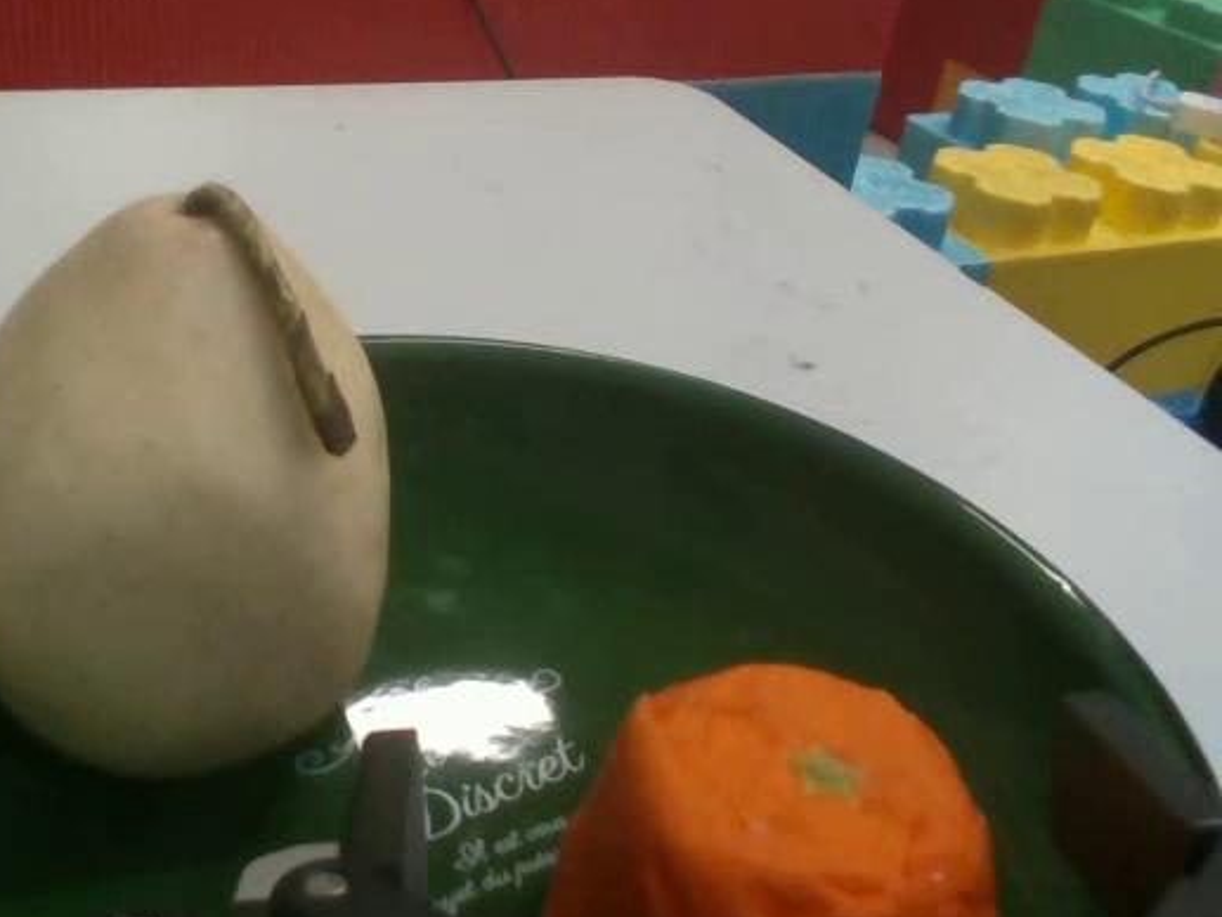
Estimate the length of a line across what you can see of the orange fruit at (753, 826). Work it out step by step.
Actual size ≈ 5.6 cm
Opposite edges: (563, 845), (974, 805)
Apparent size = sqrt((974 - 563)^2 + (845 - 805)^2) = 413 px
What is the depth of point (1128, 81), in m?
1.39
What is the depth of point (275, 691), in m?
0.22
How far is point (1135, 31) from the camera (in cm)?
180.1
